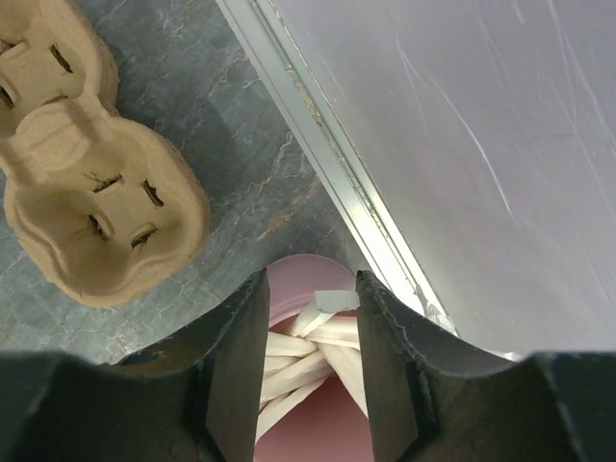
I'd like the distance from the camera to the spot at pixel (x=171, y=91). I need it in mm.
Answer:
325
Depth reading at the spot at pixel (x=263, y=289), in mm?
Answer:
126
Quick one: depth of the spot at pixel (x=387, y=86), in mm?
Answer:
236
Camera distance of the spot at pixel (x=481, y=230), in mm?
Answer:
224
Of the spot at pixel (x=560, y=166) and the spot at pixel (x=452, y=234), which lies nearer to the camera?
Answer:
spot at pixel (x=560, y=166)
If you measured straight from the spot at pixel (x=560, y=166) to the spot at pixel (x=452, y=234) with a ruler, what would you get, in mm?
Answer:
131
